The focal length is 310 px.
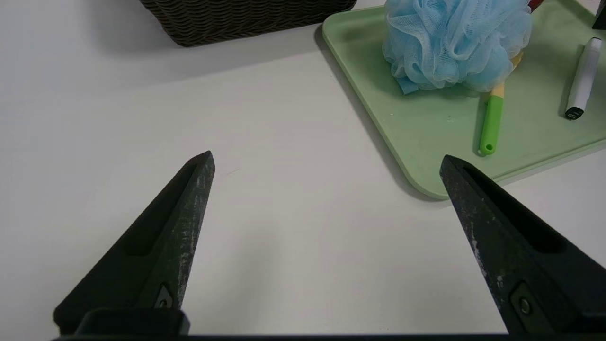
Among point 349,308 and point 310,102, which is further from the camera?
point 310,102

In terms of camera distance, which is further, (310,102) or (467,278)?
(310,102)

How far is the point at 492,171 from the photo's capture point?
290 millimetres

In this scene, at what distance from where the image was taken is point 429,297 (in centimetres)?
23.2

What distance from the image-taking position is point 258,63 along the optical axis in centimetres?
34.8

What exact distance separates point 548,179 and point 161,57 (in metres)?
0.425

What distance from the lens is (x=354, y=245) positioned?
0.250 m

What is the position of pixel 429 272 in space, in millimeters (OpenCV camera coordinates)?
(101, 80, 242)

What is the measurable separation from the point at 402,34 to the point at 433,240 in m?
0.198

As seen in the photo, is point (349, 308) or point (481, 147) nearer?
point (349, 308)

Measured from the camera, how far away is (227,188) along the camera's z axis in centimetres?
26.8

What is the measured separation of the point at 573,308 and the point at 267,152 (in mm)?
249

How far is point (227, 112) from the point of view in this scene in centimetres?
31.0

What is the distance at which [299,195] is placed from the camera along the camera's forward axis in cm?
26.9

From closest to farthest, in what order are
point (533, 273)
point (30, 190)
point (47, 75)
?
1. point (533, 273)
2. point (30, 190)
3. point (47, 75)

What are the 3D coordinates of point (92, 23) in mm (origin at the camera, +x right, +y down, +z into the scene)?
(-254, -180, 365)

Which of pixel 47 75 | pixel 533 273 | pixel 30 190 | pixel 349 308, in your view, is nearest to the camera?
pixel 533 273

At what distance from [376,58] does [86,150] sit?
318mm

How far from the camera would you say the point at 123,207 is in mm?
254

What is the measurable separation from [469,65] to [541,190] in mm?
137

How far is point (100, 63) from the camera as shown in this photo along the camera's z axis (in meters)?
0.335

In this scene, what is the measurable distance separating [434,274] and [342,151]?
132 millimetres

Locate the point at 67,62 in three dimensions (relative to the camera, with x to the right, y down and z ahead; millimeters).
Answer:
(-258, -121, 332)
